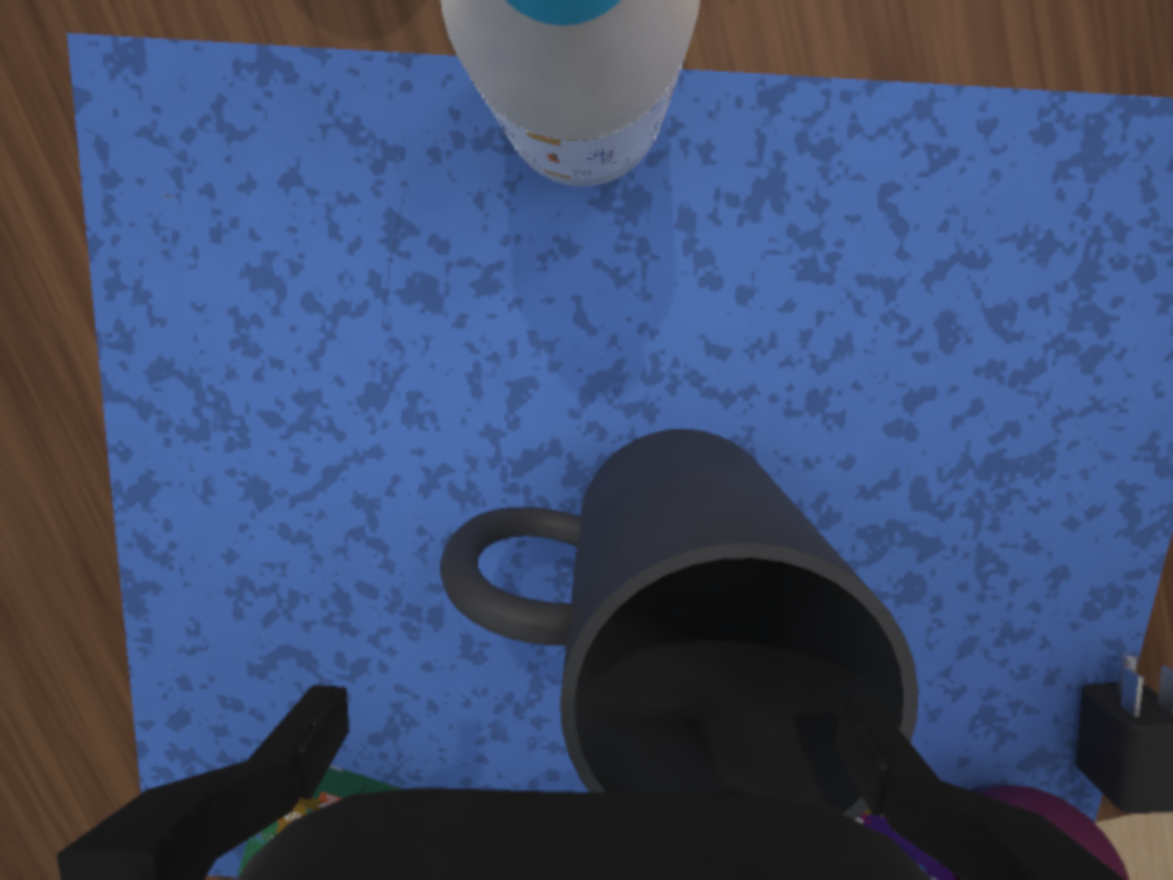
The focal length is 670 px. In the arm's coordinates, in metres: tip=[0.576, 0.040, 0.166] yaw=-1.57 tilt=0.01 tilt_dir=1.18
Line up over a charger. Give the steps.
Charger: pixel (1128, 739)
Where the gripper would land: (597, 527)
Error right in the picture ≈ 0.186 m
Error up in the picture ≈ -0.065 m
Picture right, in the arm's axes = (cos(yaw), sin(yaw)) = (cos(-1.57), sin(-1.57)) = (0.001, -1.000)
Picture up, in the arm's axes = (-sin(yaw), cos(yaw)) = (1.000, 0.001)
Move = error right × picture right + error up × picture up = 0.186 × (0.001, -1.000) + (-0.065) × (1.000, 0.001) = (-0.065, -0.186) m
New position = tip + move = (0.576, 0.040) + (-0.065, -0.186) = (0.511, -0.146) m
Length of the move = √((-0.065)² + (-0.186)²) = 0.197 m
Already lined up (within 0.02 m)? 0.197 ≥ 0.02, so no
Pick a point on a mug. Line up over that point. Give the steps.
Mug: pixel (699, 635)
Where the gripper would land: (597, 527)
Error right in the picture ≈ 0.037 m
Error up in the picture ≈ -0.033 m
Picture right, in the arm's axes = (cos(yaw), sin(yaw)) = (cos(-1.57), sin(-1.57)) = (0.001, -1.000)
Picture up, in the arm's axes = (-sin(yaw), cos(yaw)) = (1.000, 0.001)
Move = error right × picture right + error up × picture up = 0.037 × (0.001, -1.000) + (-0.033) × (1.000, 0.001) = (-0.033, -0.037) m
New position = tip + move = (0.576, 0.040) + (-0.033, -0.037) = (0.543, 0.003) m
Length of the move = √((-0.033)² + (-0.037)²) = 0.050 m
Already lined up (within 0.02 m)? 0.050 ≥ 0.02, so no
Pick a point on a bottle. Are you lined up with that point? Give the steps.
Bottle: pixel (574, 76)
Where the gripper would land: (597, 527)
Error right in the picture ≈ -0.006 m
Error up in the picture ≈ 0.125 m
Picture right, in the arm's axes = (cos(yaw), sin(yaw)) = (cos(-1.57), sin(-1.57)) = (0.001, -1.000)
Picture up, in the arm's axes = (-sin(yaw), cos(yaw)) = (1.000, 0.001)
Move = error right × picture right + error up × picture up = -0.006 × (0.001, -1.000) + 0.125 × (1.000, 0.001) = (0.125, 0.006) m
New position = tip + move = (0.576, 0.040) + (0.125, 0.006) = (0.701, 0.046) m
Length of the move = √(0.125² + 0.006²) = 0.125 m
Lined up (within 0.02 m)? 0.125 ≥ 0.02, so no
